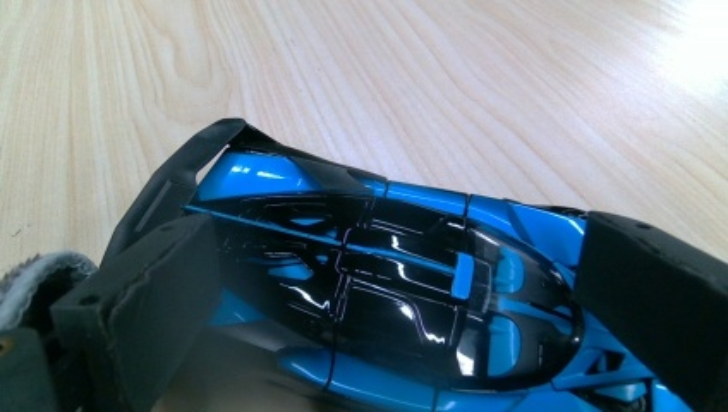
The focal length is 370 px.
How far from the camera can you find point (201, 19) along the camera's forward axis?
0.709 feet

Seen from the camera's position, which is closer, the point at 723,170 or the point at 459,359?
the point at 459,359

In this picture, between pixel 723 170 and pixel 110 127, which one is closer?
pixel 723 170

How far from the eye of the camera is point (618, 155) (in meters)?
0.15

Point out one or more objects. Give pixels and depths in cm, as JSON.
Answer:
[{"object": "glossy blue-black toy car", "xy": [378, 284], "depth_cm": 8.6}]

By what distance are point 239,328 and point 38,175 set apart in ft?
0.45

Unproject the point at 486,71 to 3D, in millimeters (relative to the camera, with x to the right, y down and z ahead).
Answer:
(59, -64, 179)

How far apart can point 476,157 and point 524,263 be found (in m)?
0.06

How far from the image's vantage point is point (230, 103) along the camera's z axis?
0.572ft

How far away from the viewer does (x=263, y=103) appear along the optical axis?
173 millimetres

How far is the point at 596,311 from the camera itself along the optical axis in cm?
7.9

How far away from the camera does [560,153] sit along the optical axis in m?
0.15

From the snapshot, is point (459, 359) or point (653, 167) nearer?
point (459, 359)

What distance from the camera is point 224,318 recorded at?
0.08 meters

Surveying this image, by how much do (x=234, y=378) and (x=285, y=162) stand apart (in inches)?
2.41

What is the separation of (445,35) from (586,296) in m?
0.16

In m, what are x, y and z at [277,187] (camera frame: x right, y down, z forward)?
(-0.026, -0.005, 0.111)

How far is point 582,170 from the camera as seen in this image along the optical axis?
0.14m
